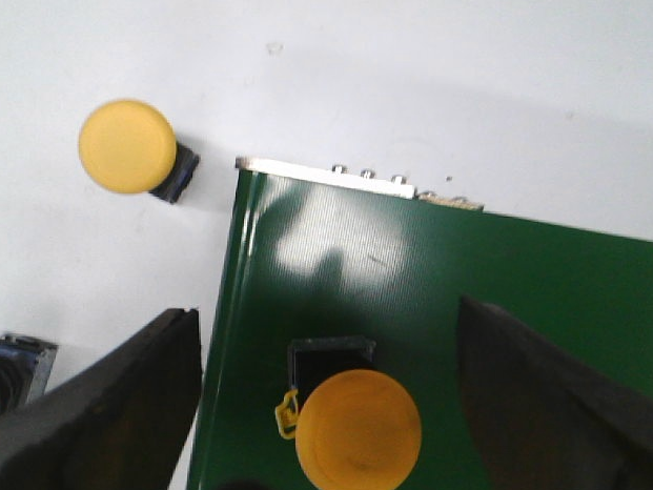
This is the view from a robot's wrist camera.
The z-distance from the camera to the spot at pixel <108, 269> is 0.286 metres.
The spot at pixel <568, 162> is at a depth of 0.312 metres.
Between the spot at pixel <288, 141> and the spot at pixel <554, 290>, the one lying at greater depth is the spot at pixel <288, 141>.
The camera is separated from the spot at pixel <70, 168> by 0.281 metres.
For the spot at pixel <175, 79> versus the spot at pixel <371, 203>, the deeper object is the spot at pixel <175, 79>.
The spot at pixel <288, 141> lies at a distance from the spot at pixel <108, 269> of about 0.122 metres.
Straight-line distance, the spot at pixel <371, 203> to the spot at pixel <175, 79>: 0.140 metres.
